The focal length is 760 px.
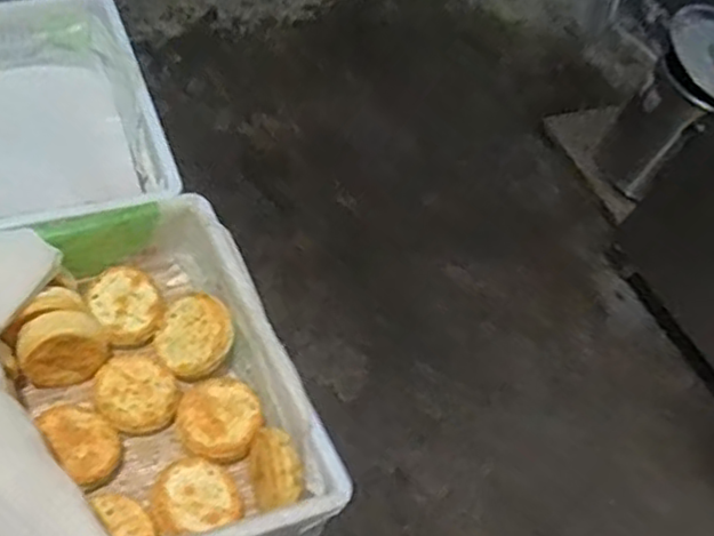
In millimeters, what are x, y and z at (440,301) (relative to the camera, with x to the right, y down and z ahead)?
(215, 100, 2273)

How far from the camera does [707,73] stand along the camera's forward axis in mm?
2345

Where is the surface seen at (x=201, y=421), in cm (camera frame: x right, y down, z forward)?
(-17.1, 16.8, 81.8)

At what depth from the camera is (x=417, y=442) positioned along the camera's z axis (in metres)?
1.94

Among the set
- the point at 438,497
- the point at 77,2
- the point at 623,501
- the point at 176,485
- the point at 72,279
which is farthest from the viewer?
the point at 623,501

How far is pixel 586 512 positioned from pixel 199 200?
1.50 m

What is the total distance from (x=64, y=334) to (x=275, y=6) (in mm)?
2282

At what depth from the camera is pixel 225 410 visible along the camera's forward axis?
82.7 cm

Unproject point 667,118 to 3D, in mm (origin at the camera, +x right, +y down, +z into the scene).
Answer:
(800, -389, 2409)

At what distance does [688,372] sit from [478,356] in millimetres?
524

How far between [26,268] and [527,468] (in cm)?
159.9

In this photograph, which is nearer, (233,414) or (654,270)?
(233,414)

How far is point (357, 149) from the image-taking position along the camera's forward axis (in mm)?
2564

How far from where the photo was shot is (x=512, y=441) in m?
2.10

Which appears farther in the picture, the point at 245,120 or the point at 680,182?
the point at 245,120

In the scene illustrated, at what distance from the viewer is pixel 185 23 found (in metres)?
2.69

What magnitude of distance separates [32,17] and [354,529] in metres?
1.27

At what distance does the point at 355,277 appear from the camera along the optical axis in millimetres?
2278

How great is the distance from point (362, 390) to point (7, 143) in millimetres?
1148

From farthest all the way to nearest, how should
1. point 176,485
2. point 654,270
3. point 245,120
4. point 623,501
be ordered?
point 245,120 > point 654,270 > point 623,501 > point 176,485

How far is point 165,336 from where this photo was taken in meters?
0.88

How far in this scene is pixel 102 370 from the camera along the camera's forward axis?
0.83 metres

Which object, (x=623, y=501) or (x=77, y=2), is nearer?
(x=77, y=2)
